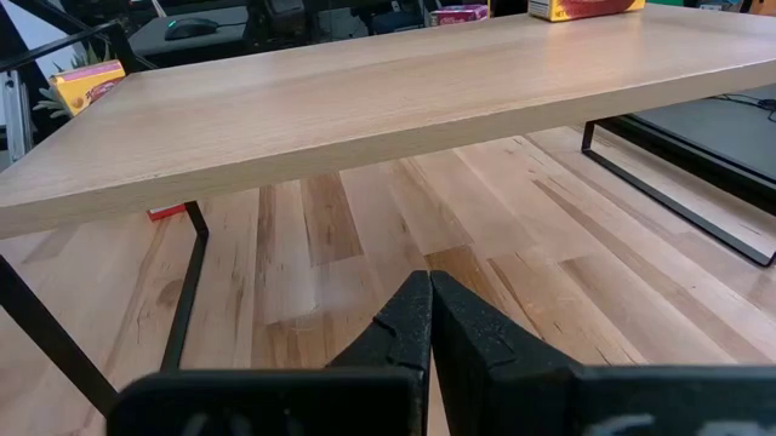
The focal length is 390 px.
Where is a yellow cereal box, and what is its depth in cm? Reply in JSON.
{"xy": [81, 84], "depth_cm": 43.1}
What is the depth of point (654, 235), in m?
0.308
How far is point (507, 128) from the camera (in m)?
0.160
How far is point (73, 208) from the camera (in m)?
0.136
